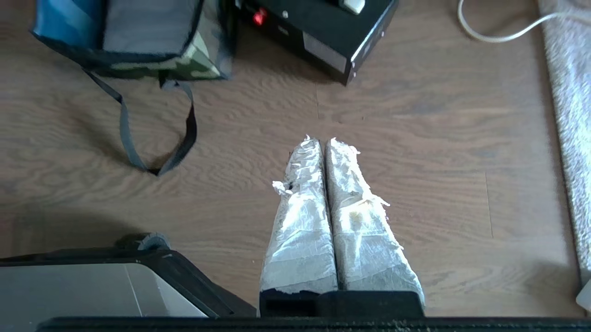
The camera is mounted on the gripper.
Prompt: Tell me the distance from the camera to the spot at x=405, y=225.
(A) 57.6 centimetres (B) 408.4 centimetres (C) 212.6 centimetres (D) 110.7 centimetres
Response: A

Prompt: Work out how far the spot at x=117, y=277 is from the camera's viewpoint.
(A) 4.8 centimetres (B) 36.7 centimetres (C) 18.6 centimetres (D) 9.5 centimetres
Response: B

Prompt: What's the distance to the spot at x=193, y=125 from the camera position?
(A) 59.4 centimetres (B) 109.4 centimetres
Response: A

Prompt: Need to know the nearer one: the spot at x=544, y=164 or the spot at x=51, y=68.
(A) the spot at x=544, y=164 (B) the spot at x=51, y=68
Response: A

